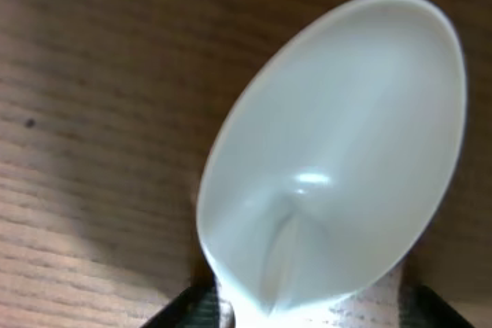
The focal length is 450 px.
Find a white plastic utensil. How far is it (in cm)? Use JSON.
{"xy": [335, 155], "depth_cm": 7.6}
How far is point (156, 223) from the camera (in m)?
0.09
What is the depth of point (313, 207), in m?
0.08
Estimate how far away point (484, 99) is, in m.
0.08
